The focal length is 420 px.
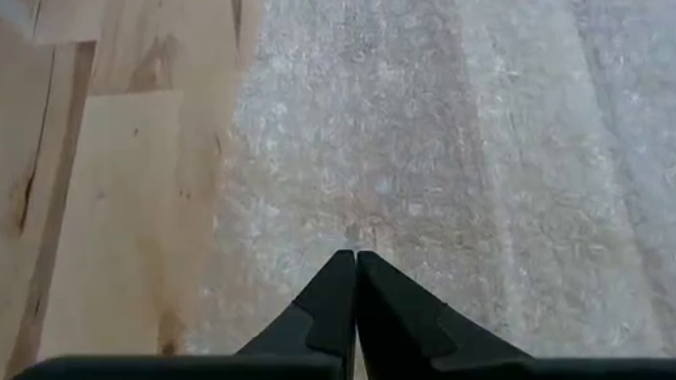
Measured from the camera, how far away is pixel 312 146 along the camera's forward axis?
16.8 cm

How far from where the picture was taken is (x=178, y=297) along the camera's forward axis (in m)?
0.143

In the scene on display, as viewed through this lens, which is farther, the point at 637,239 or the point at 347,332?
the point at 637,239

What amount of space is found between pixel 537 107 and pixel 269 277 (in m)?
0.123

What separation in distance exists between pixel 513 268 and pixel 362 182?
0.061 meters

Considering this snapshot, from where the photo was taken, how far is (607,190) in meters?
0.156

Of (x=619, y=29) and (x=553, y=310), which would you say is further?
(x=619, y=29)

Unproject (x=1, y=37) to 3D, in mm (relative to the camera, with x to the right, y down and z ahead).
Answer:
(-161, -73, 195)

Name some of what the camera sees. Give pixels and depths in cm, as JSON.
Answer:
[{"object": "flat bubble-wrap sheet", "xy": [423, 131], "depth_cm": 16.9}]

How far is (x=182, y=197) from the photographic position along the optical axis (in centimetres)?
16.2

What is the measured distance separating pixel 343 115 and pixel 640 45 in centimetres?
12.7

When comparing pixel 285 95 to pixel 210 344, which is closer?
pixel 210 344

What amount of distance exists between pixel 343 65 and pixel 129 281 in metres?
0.120

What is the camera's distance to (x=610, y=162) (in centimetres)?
16.0

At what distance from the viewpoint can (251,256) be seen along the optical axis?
150 mm

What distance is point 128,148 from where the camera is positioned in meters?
0.171

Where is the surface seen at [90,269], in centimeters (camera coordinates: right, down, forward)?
(-9.0, 2.9, 14.8)

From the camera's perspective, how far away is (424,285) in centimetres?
14.6
